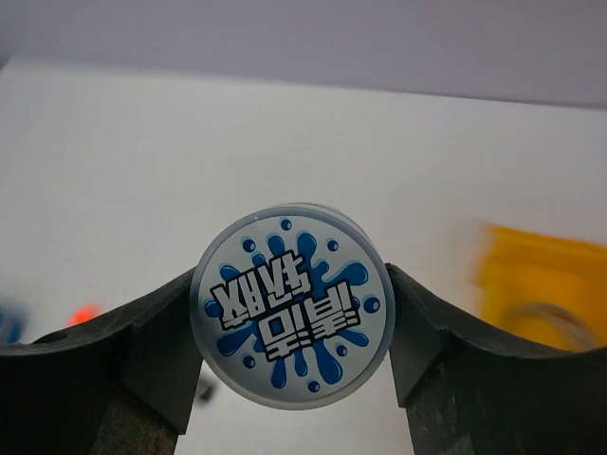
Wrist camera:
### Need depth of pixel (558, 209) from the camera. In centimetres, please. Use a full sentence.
The distance between the lens and pixel (558, 209) is 42.3 centimetres.

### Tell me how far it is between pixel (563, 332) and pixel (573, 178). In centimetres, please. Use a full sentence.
The real-world distance between pixel (563, 332) and pixel (573, 178) is approximately 18.8 centimetres.

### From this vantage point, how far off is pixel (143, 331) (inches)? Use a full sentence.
Measured from the camera, pixel (143, 331) is 3.3 inches away.

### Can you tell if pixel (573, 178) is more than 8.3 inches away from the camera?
Yep.

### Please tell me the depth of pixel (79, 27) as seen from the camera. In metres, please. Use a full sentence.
Pixel (79, 27) sits 0.531 metres from the camera.

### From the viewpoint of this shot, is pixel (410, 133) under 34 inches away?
Yep.

